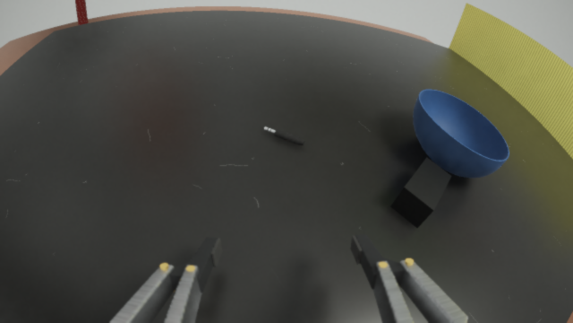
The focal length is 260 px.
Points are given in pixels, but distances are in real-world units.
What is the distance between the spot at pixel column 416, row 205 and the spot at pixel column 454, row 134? 20.5 cm
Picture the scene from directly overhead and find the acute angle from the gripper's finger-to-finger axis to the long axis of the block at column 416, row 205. 43°
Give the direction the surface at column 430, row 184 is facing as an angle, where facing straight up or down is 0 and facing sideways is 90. 0°
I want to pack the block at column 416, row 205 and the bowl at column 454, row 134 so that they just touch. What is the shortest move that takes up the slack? 1.7 cm
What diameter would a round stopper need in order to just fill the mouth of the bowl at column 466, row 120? 14.2 cm
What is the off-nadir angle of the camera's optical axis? 46°
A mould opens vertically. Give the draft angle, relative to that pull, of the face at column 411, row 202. 0°
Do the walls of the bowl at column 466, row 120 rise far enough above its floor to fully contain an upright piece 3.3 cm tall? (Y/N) Y
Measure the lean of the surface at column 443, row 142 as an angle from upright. 6°
